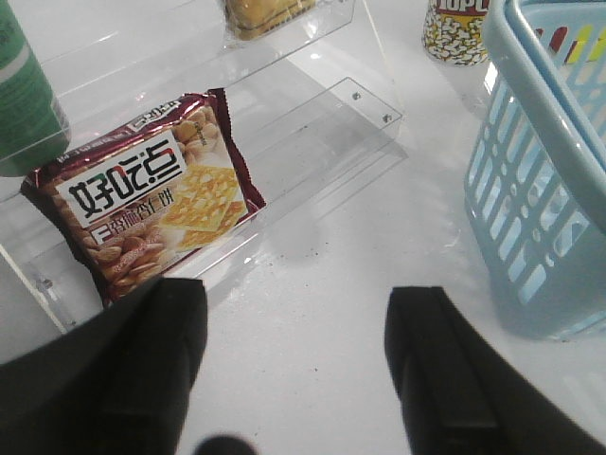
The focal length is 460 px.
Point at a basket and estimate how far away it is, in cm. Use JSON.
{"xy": [535, 179], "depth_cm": 29.2}
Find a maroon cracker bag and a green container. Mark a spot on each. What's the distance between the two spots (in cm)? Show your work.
Maroon cracker bag: pixel (150, 191), depth ≈ 32.2 cm
Green container: pixel (34, 136), depth ≈ 30.0 cm
Gap across the image ≈ 7.5 cm
Depth gap = 32.2 - 30.0 = 2.2 cm
Total distance = √(gap across the image² + depth gap²) = √(7.5² + 2.2²) = 7.8 cm
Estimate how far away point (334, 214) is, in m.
0.428
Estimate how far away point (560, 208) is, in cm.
28.1
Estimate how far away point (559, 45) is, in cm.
35.2
